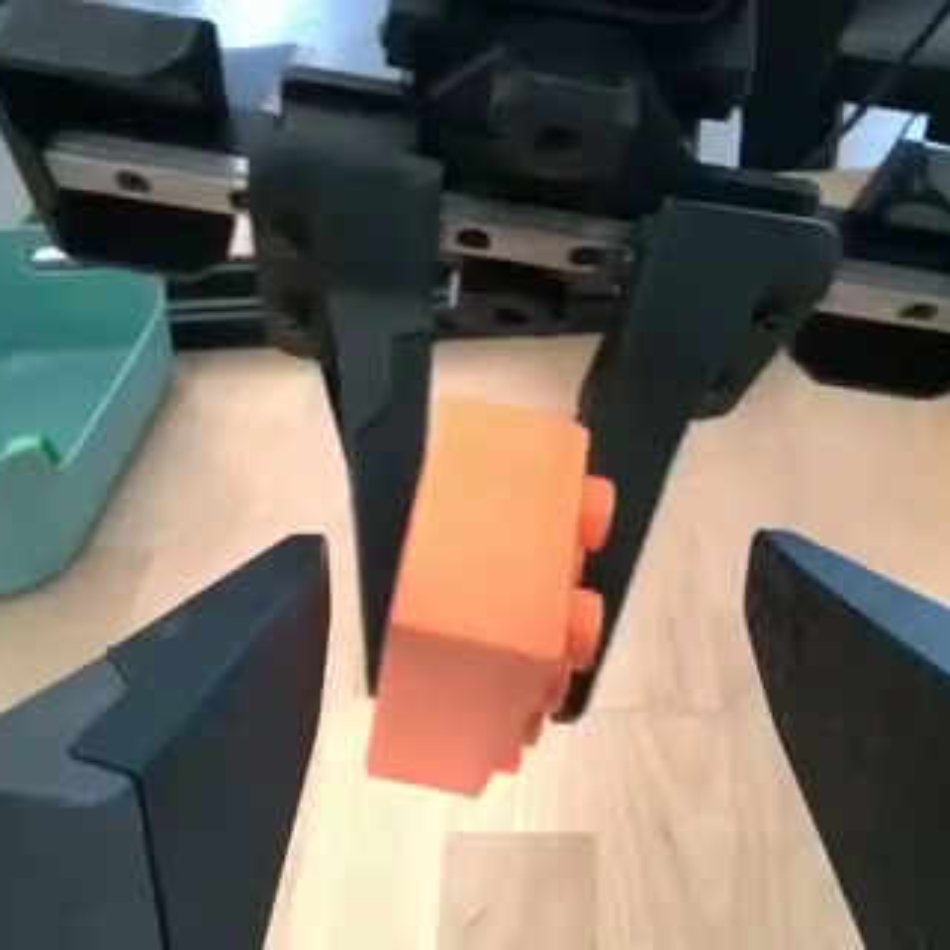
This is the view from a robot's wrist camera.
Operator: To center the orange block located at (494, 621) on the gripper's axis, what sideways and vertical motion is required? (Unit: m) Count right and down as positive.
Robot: -0.005, 0.000
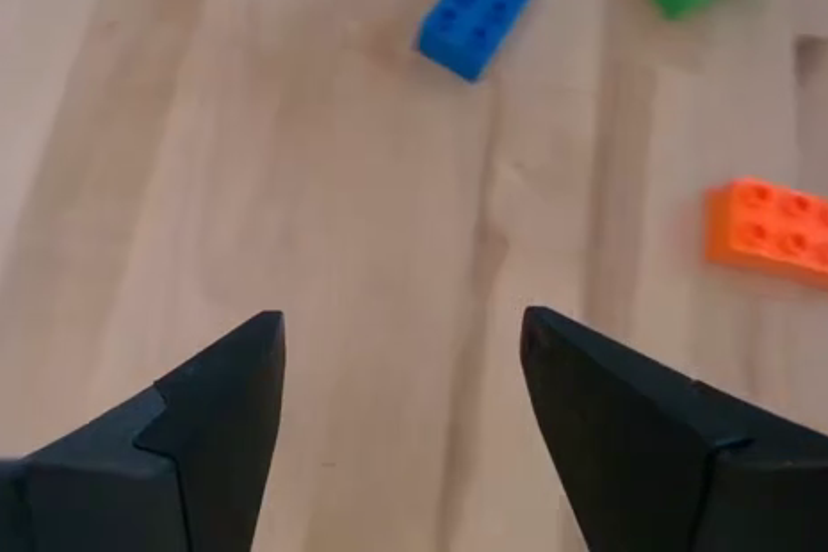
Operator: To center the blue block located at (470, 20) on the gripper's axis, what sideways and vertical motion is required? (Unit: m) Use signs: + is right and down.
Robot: 0.041, -0.059
